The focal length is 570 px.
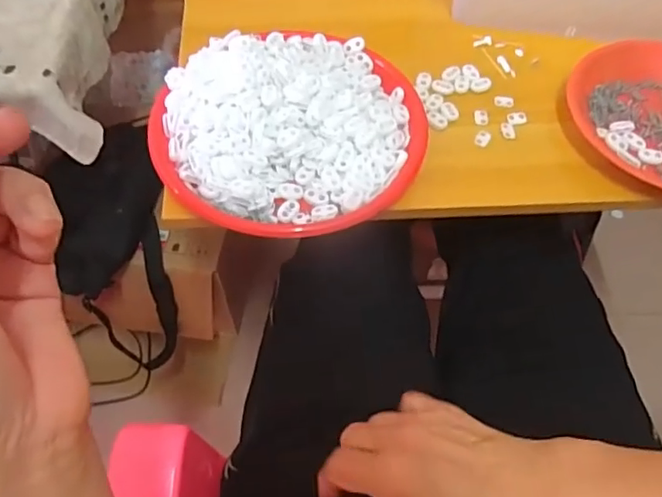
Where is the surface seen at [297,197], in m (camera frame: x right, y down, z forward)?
(-0.029, -0.044, 0.483)

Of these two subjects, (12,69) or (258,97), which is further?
(12,69)

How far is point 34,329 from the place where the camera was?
0.21m

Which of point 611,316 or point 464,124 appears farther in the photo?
point 611,316

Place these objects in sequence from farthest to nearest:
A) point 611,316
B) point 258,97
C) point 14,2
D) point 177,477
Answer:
point 611,316 → point 14,2 → point 258,97 → point 177,477

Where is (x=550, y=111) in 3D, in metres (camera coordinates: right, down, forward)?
(0.212, -0.133, 0.556)

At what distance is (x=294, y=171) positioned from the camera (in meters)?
0.49

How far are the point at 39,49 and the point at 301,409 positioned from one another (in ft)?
1.50

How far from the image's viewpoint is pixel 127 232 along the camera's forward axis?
74.6 centimetres

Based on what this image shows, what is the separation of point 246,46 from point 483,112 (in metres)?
0.23

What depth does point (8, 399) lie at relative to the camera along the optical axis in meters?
0.18

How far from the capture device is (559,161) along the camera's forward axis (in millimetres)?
531

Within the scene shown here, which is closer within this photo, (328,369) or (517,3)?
(328,369)

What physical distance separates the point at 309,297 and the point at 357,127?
222mm

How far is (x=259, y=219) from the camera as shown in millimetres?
467

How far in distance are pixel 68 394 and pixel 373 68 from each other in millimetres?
429

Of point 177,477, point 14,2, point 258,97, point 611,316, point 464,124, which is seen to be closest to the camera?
point 177,477

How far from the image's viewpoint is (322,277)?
646mm

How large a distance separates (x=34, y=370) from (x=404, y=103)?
0.41 metres

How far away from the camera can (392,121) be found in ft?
1.65

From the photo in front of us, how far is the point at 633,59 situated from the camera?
543 mm

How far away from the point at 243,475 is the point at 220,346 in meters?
0.36

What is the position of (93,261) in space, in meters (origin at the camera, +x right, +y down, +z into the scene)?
(-0.296, 0.016, 0.711)
